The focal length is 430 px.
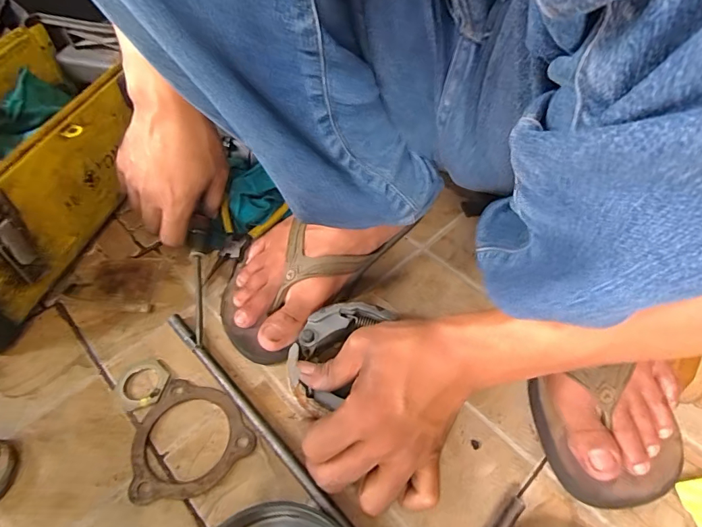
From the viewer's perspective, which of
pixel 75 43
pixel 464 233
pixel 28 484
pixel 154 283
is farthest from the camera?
pixel 75 43

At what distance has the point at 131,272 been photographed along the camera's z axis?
42.9cm

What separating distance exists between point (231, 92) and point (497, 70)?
0.449ft

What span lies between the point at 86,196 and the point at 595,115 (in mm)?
462

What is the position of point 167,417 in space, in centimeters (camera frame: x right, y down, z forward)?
(-14.7, 12.2, 34.6)

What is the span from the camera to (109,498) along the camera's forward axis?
30.7 centimetres

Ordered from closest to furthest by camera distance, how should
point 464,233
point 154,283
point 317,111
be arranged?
point 317,111 < point 154,283 < point 464,233

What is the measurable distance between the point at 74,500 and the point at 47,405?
0.09 metres

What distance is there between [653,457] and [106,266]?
49.5 cm

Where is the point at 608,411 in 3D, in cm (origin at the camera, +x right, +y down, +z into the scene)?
(18.7, 10.7, 31.5)

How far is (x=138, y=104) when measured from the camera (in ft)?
1.22

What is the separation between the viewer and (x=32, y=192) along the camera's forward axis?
0.37m

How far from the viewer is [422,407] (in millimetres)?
286

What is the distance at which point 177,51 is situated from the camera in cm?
19.2

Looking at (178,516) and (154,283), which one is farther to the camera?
(154,283)

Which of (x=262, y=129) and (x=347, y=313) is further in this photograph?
(x=347, y=313)

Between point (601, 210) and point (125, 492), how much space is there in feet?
1.14

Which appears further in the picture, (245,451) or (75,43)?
(75,43)

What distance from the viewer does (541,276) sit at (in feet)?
0.63

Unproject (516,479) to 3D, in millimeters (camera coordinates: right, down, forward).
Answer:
(121, 157, 316)

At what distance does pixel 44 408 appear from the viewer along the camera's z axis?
350 mm

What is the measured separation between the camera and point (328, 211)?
0.991 feet

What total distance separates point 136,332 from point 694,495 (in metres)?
0.46
